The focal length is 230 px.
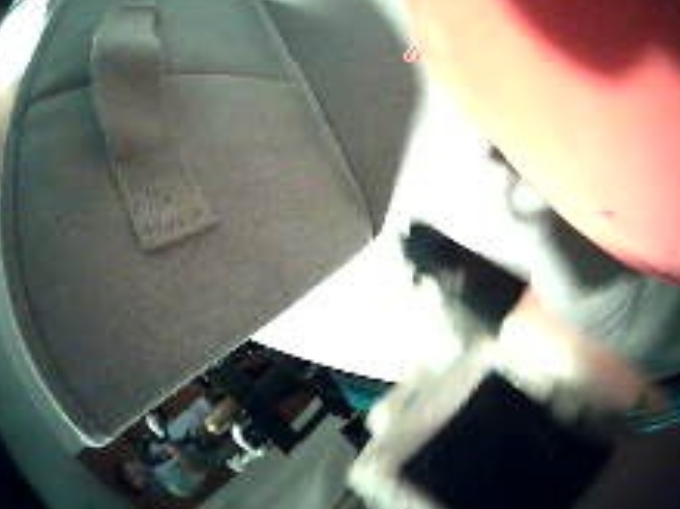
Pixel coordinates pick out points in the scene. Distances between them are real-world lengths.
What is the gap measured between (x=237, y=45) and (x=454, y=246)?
6.33 inches

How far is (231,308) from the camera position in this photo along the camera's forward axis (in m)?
0.07

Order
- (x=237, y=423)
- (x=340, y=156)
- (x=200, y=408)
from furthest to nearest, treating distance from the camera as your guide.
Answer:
1. (x=200, y=408)
2. (x=237, y=423)
3. (x=340, y=156)

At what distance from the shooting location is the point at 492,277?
0.10 metres

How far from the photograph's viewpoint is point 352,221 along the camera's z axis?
122 mm

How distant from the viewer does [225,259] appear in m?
0.08

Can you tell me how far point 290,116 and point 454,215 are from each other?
0.10 m

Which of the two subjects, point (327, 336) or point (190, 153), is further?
point (327, 336)

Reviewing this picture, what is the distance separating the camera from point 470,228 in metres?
0.10

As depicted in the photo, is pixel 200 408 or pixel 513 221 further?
pixel 200 408

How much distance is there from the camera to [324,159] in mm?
117

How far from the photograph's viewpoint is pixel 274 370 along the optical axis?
0.80 m

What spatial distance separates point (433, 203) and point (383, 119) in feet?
0.16

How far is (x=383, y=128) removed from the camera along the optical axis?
105 mm

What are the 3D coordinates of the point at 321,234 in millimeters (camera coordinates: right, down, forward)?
(-9, -9, 107)

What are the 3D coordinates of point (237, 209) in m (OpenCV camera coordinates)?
(-0.038, -0.016, 0.084)

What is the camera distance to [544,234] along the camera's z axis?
77 mm

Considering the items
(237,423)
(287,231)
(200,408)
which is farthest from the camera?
(200,408)

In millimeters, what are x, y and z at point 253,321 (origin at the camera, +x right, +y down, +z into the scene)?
(-30, 23, 79)

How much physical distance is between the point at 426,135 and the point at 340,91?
56mm

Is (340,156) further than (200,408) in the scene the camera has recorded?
No

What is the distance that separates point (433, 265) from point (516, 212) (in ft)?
0.17

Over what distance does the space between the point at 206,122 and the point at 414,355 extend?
0.627 feet
